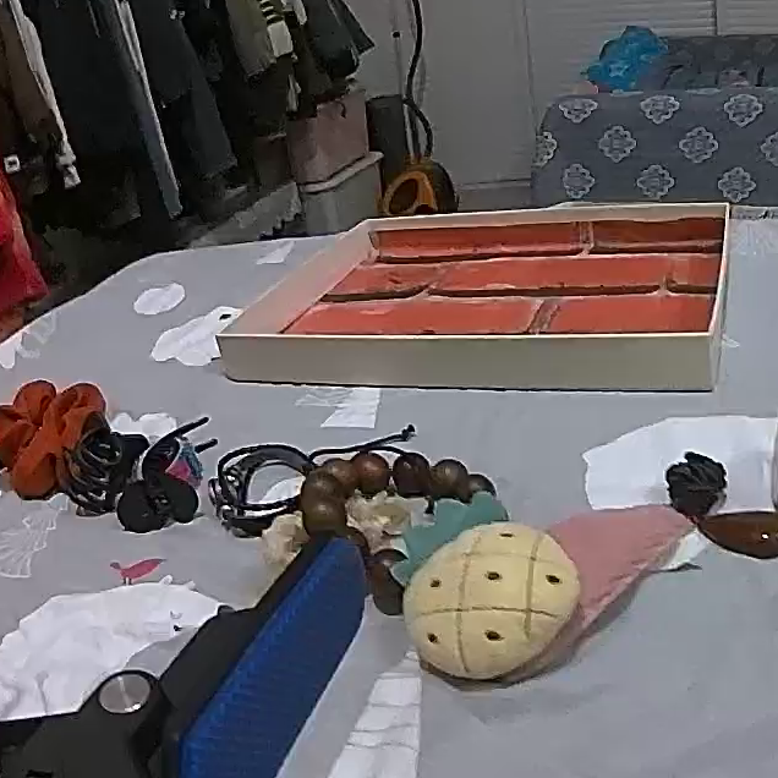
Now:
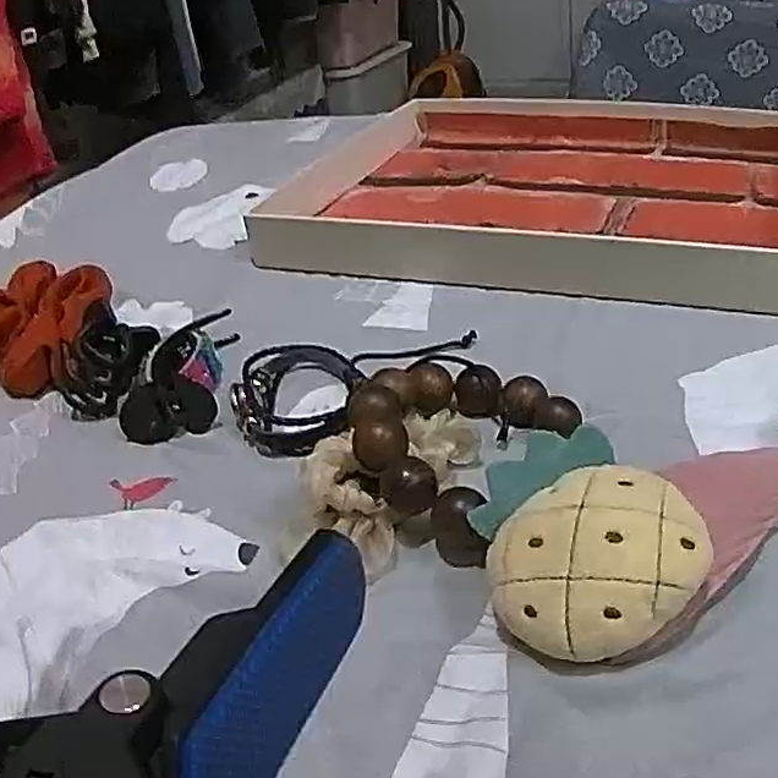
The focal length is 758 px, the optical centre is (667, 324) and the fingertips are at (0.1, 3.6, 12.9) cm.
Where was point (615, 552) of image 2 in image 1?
[494, 588]
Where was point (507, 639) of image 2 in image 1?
[422, 665]
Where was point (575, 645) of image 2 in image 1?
[467, 663]
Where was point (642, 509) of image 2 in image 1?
[518, 554]
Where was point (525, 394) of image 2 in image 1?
[448, 474]
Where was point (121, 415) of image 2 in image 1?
[118, 509]
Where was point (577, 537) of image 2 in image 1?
[466, 578]
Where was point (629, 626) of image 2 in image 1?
[508, 647]
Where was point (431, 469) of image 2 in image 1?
[365, 536]
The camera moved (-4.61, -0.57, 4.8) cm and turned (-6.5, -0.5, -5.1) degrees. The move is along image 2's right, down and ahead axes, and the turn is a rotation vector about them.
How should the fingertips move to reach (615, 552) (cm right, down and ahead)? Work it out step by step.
Same point in image 1: (494, 588)
Lens distortion: too large to triangulate
Depth by eye ≈ 18.8 cm
Right of the camera ≈ -1.3 cm
Down from the camera ≈ 5.9 cm
Offset = (right, down, depth) - fingertips = (-1.3, 5.9, 18.8) - (0.1, 3.6, 12.9) = (-1.4, 2.3, 5.9) cm
Would the fingertips close on that exact spot? no
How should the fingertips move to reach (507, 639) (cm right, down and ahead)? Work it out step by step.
Same point in image 1: (422, 665)
Lens distortion: too large to triangulate
Depth by eye ≈ 20.2 cm
Right of the camera ≈ -4.6 cm
Down from the camera ≈ 9.1 cm
Offset = (right, down, depth) - fingertips = (-4.6, 9.1, 20.2) - (0.1, 3.6, 12.9) = (-4.7, 5.5, 7.3) cm
Would the fingertips close on that exact spot? no
